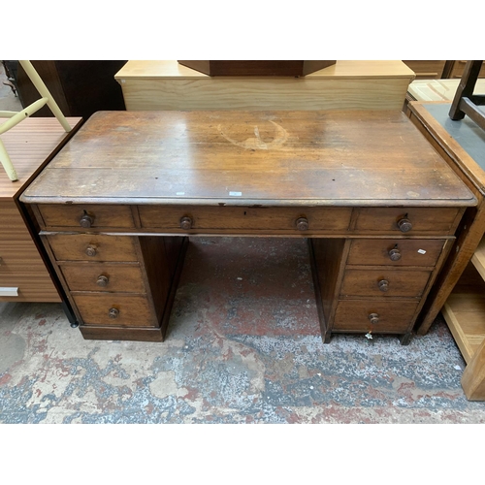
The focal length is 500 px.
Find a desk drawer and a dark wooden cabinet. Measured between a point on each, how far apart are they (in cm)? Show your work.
Desk drawer: at (245, 219), depth ≈ 157.5 cm
Dark wooden cabinet: at (75, 85), depth ≈ 254.6 cm
Difference across the image ≈ 112.6 cm
Depth difference = 254.6 - 157.5 = 97.1 cm
Total distance = √(difference across the image² + depth difference²) = √(112.6² + 97.1²) = 148.7 cm
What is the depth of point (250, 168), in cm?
161.5
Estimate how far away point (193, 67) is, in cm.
215.4
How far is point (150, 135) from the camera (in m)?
1.799
